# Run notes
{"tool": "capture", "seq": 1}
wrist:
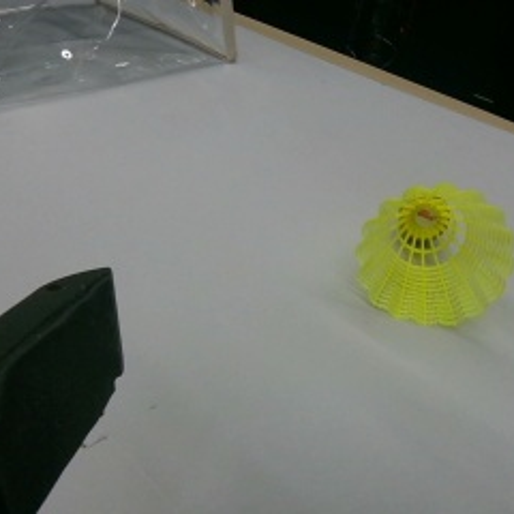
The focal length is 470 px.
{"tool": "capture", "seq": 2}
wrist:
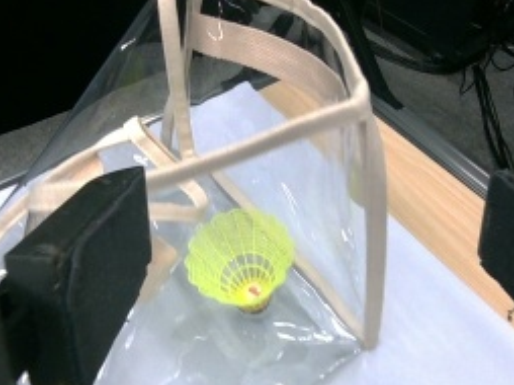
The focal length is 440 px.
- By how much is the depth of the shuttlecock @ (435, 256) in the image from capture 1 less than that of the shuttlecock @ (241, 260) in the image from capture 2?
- 3.8 cm.
